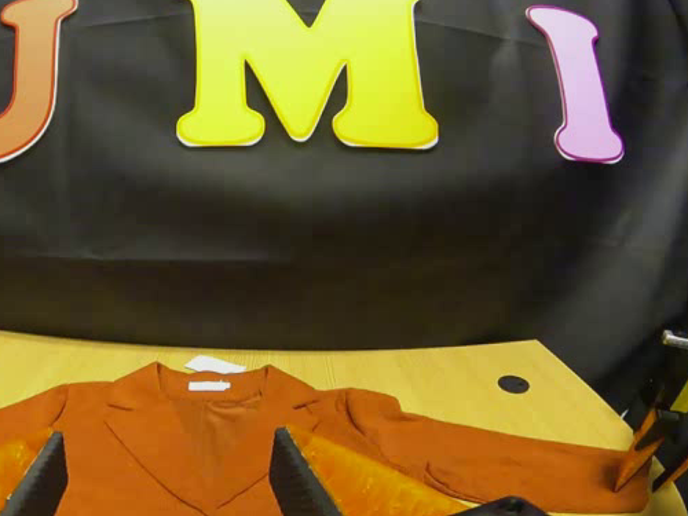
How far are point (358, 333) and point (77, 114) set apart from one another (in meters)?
0.56

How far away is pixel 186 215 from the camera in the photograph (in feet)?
1.81

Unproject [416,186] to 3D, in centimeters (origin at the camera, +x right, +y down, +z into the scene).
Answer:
(10.4, -10.8, 60.0)

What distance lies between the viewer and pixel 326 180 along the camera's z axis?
1.880 ft

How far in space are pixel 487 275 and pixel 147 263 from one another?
52.4 cm

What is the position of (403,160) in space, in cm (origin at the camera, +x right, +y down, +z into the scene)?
(8.8, -14.6, 58.7)

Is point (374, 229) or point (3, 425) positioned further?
point (374, 229)

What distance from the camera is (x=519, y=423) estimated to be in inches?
20.39

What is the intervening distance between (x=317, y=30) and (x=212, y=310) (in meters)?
0.48

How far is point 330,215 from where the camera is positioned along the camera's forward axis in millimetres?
588

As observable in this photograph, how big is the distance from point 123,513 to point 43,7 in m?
0.74

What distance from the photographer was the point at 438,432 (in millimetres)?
494

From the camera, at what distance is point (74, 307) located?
59.3 centimetres

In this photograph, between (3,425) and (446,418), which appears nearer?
(3,425)

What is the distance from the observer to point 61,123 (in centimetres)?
47.8

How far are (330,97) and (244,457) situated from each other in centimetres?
50.2

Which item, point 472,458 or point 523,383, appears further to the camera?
point 523,383

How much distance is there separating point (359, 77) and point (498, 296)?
1.443 feet

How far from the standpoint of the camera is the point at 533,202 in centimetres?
65.4

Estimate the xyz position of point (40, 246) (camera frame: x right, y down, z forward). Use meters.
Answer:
(-0.431, -0.019, 0.522)

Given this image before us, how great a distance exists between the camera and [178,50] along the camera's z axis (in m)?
0.49
